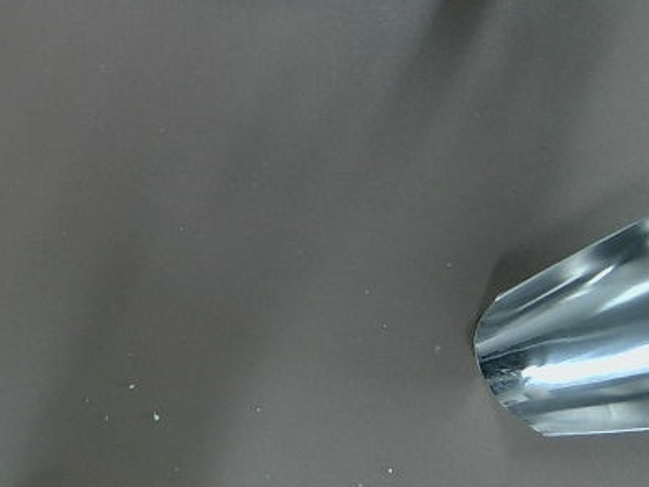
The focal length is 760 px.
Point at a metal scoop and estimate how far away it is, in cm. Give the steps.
Location: (621, 340)
Edges: (606, 238), (620, 429)
Size in pixels = sqrt((620 - 606)^2 + (429 - 238)^2) = 192 px
Real size: about 8.9 cm
Depth = focal length * real size / size in pixels = 760 * 8.9 / 192 = 35.2 cm
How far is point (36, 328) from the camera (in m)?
0.386
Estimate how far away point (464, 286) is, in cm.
37.8
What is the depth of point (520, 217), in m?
0.380
